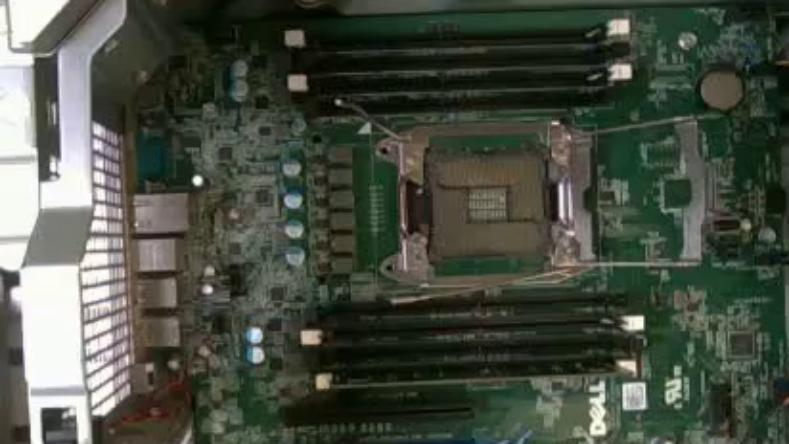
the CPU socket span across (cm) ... 8
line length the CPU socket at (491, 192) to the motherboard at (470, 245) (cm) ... 3
